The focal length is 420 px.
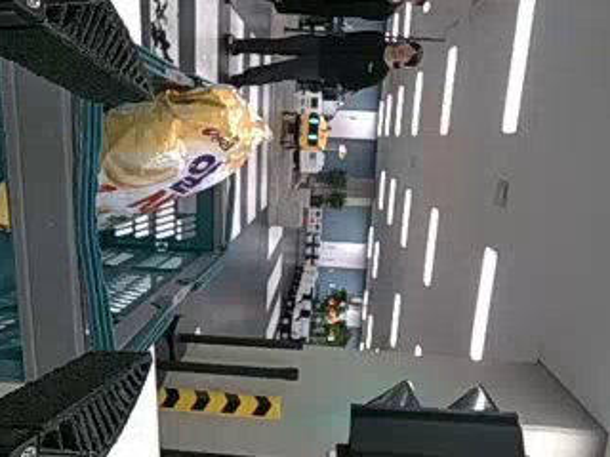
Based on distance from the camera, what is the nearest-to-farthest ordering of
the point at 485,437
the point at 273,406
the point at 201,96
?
the point at 201,96 < the point at 485,437 < the point at 273,406

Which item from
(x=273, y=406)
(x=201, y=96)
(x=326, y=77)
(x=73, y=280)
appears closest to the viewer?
(x=73, y=280)

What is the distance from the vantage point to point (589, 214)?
8.591 feet

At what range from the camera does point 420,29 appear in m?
7.982

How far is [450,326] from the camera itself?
5327 mm

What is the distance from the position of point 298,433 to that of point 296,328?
23.384ft

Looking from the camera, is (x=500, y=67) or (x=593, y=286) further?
(x=500, y=67)

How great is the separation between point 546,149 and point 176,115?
3.560 m

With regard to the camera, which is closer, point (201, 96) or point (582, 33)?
point (201, 96)

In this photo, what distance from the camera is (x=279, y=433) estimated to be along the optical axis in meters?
2.532

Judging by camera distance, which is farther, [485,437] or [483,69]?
[483,69]

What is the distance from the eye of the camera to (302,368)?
114.37 inches

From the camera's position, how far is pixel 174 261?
0.459 m

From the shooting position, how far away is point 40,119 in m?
0.200

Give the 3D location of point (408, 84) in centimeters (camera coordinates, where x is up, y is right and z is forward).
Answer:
(289.4, 209.0, 824.3)

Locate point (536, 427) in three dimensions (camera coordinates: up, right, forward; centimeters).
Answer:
(-115.7, 134.5, 236.7)

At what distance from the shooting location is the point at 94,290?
226mm

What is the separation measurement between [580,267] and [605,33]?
4.952 ft

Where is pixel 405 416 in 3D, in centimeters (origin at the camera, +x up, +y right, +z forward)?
(-79.7, 42.5, 174.4)

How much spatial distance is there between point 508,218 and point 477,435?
2618 millimetres

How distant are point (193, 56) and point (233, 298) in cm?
263.6

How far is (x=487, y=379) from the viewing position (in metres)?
2.860

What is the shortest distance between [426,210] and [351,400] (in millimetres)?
5017
